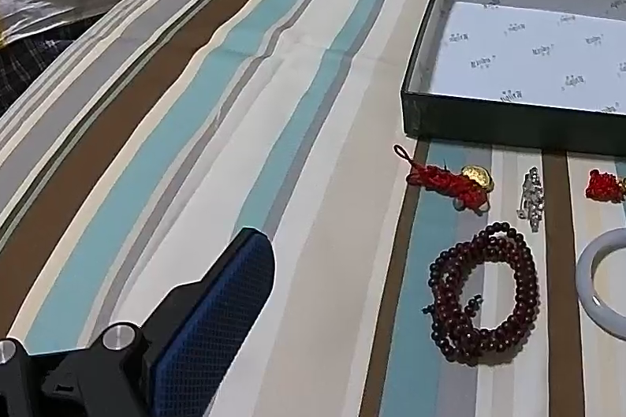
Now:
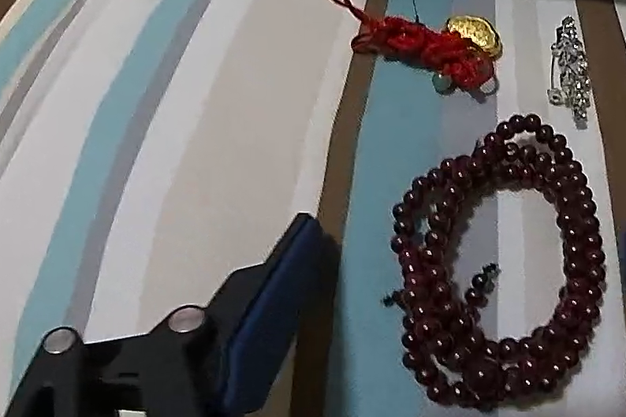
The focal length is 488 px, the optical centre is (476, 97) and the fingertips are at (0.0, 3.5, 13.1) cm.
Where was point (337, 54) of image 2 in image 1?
[397, 185]
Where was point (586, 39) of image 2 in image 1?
[544, 181]
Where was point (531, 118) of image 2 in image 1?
[505, 224]
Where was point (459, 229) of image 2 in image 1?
[463, 278]
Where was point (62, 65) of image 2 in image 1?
[203, 177]
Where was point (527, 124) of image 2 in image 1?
[502, 227]
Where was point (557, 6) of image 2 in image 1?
[529, 159]
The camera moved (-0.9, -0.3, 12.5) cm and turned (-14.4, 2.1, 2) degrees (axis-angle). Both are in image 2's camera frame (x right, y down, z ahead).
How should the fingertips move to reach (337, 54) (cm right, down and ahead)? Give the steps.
In image 1: (397, 185)
Lens distortion: small
Without the rotation = (397, 185) rotated by (14.4, -2.1, -2) degrees = (381, 65)
Parallax in x = 381 - 337 = 44 px
Pixels from centre = 381 - 476 = -95 px
Depth = (focal length × move right - pixels from centre × move ahead) / parallax = (488 × (-0.9) - (-95) × 12.5) / 44 = (-439.2 - (-1187.5)) / 44 = 748.3 / 44 = 17.0 cm
Right of the camera = (x - centre x) × depth / focal length = (337 - 476) × 17.0 / 488 = -4.8 cm
Down from the camera = (y - centre y) × depth / focal length = (54 - 97) × 17.0 / 488 = -1.5 cm
From the fingertips = (right, down, depth) - fingertips = (-4.8, -1.5, 17.0) - (0.0, 3.5, 13.1) = (-4.8, -5.0, 3.9) cm
Would the fingertips close on that exact spot? no
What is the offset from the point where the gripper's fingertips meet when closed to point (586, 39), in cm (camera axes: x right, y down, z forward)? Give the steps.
In image 1: (544, 181)
Lens distortion: small
Without the rotation = (544, 181) rotated by (14.4, -2.1, -2) degrees = (526, 55)
Parallax in x = 526 - 586 = -60 px
Pixels from centre = 526 - 476 = 50 px
Depth = (focal length × move right - pixels from centre × move ahead) / parallax = (488 × (-0.9) - 50 × 12.5) / (-60) = (-439.2 - 625) / (-60) = -1064.2 / (-60) = 17.7 cm
Right of the camera = (x - centre x) × depth / focal length = (586 - 476) × 17.7 / 488 = 4.0 cm
Down from the camera = (y - centre y) × depth / focal length = (39 - 97) × 17.7 / 488 = -2.1 cm
From the fingertips = (right, down, depth) - fingertips = (4.0, -2.1, 17.7) - (0.0, 3.5, 13.1) = (4.0, -5.6, 4.6) cm
Would the fingertips close on that exact spot? no
